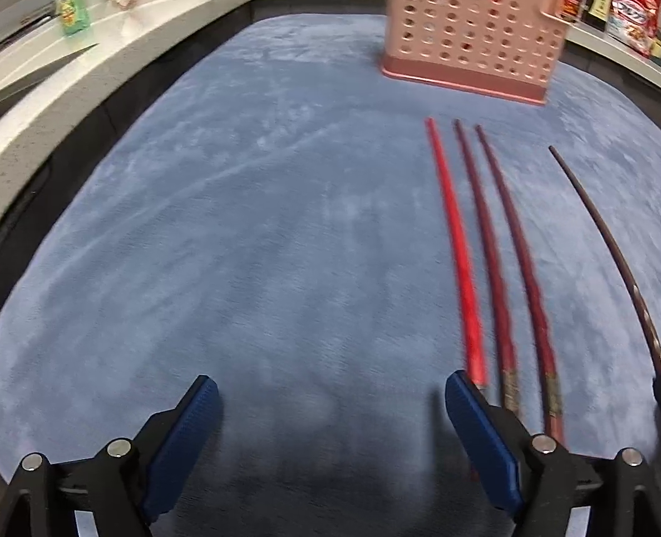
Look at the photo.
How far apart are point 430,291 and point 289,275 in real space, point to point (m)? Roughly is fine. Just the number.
0.07
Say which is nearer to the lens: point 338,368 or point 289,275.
point 338,368
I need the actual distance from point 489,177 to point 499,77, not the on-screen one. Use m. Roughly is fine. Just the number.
0.16
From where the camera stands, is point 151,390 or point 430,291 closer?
point 151,390
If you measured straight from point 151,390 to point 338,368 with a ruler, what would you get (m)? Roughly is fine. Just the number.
0.08
